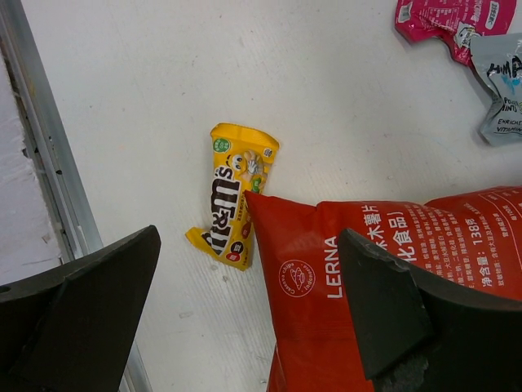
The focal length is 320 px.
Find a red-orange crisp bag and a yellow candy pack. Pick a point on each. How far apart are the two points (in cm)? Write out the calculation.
Red-orange crisp bag: pixel (461, 237), depth ≈ 20.0 cm
Yellow candy pack: pixel (245, 151), depth ≈ 28.7 cm
Offset across the image ≈ 15.6 cm
Depth offset = 28.7 - 20.0 = 8.7 cm
Distance = sqrt(offset across the image^2 + depth offset^2) = sqrt(15.6^2 + 8.7^2) = 17.9 cm
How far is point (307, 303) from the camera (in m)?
0.212
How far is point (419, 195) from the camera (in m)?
0.291
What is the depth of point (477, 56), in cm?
28.3
